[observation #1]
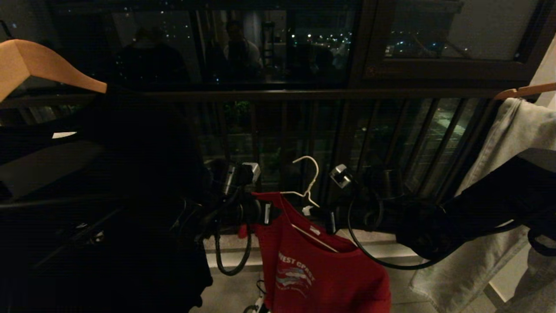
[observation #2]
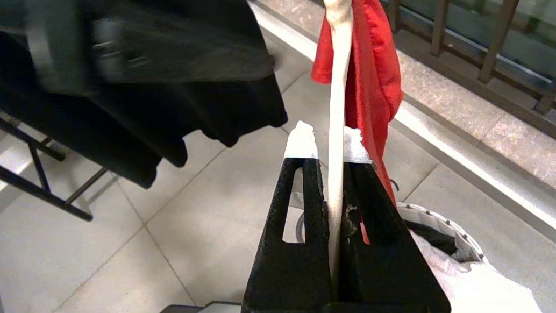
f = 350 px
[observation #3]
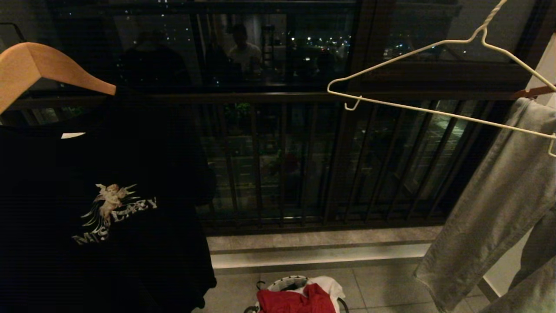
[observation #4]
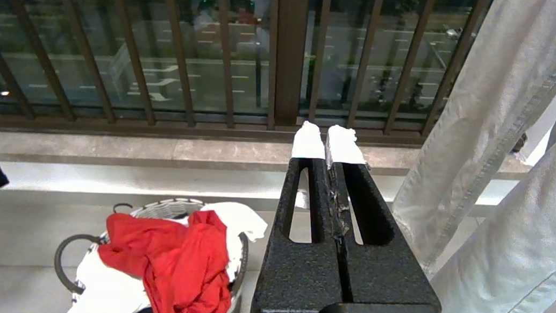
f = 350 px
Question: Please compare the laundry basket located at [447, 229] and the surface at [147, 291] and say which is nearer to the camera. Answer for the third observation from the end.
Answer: the laundry basket located at [447, 229]

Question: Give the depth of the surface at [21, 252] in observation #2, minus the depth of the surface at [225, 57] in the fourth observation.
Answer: 19.2 inches

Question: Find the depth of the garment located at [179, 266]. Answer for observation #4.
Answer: 27.9 inches

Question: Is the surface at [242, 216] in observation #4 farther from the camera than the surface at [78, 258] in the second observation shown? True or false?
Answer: false

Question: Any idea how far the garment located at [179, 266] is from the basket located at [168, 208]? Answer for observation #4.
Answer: 5.3 inches

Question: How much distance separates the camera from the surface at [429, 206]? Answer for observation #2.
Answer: 39.4 inches

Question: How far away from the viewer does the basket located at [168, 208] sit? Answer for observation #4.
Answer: 30.7 inches

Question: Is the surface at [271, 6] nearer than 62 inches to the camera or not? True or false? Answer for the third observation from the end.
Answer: true

